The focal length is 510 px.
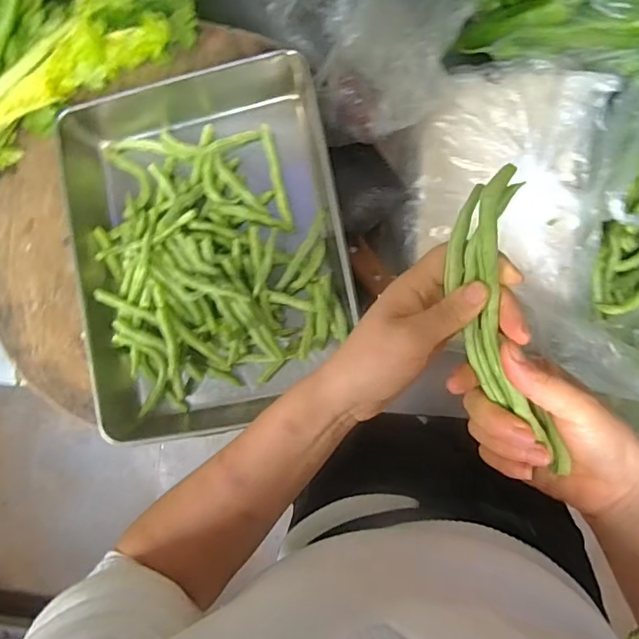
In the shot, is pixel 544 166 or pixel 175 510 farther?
pixel 544 166

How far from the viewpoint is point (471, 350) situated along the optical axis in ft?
1.083

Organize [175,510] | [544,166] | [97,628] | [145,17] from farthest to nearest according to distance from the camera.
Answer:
[145,17] > [544,166] > [175,510] > [97,628]

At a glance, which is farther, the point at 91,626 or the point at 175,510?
the point at 175,510

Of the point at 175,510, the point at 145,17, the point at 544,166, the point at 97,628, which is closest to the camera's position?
the point at 97,628

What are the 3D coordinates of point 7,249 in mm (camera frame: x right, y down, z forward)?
(-361, -81, 591)

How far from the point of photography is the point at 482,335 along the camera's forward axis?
329mm

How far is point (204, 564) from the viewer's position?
1.197 ft

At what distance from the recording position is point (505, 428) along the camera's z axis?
321 millimetres

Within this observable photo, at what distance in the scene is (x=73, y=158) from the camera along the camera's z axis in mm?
542

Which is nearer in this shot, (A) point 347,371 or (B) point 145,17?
(A) point 347,371

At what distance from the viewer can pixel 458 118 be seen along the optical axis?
0.531m

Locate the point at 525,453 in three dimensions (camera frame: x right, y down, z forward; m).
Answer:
(0.128, 0.083, 0.317)

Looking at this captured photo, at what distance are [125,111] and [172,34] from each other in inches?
4.35

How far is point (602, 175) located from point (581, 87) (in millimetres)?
85

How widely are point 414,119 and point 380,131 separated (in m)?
0.036

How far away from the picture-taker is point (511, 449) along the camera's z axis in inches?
12.64

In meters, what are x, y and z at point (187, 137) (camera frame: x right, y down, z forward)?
(-0.148, -0.204, 0.571)

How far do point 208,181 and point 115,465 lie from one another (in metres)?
1.068

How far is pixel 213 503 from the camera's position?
36.0cm

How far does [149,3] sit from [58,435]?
45.40 inches

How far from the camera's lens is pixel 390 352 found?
31.1 centimetres

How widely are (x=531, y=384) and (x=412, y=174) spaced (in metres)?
0.311
